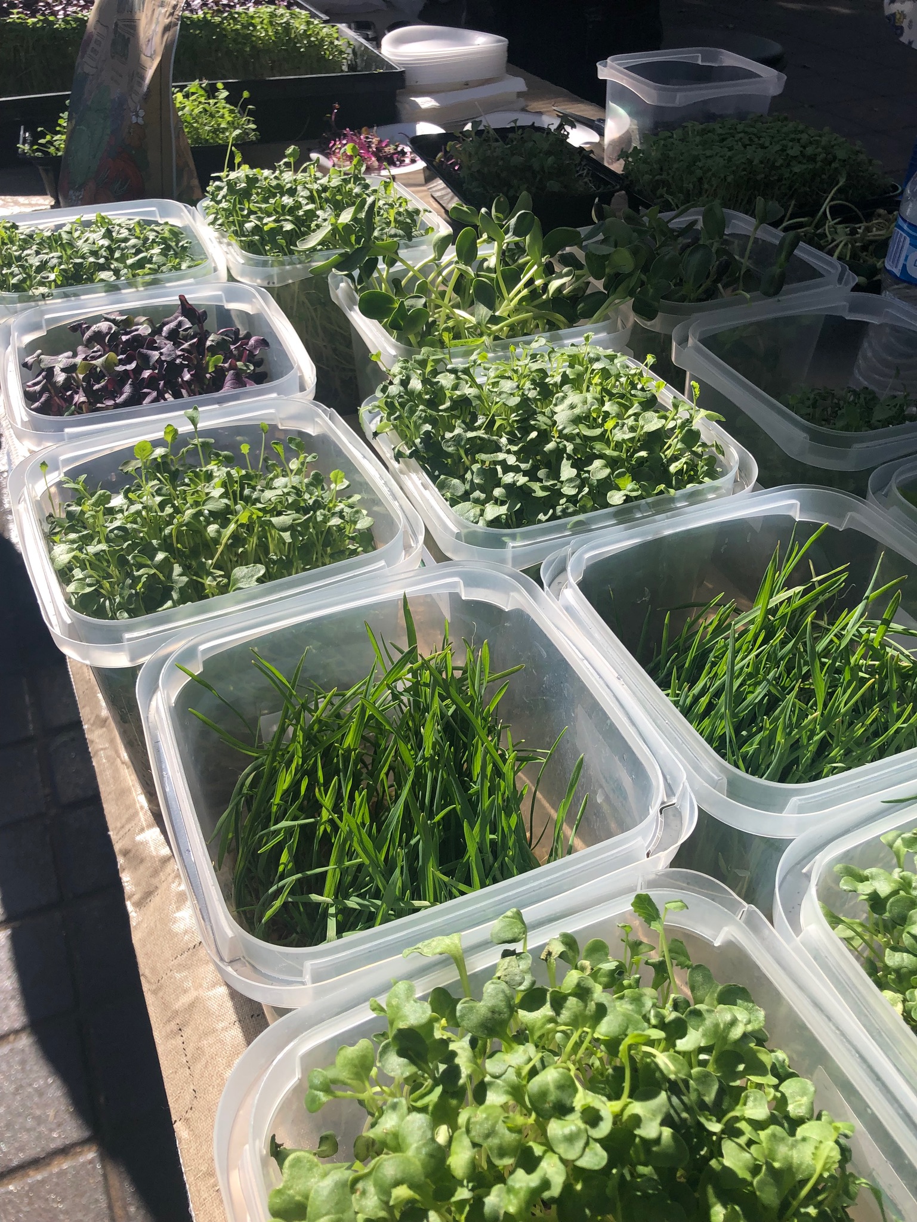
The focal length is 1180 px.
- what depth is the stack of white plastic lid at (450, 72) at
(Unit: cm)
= 107.7
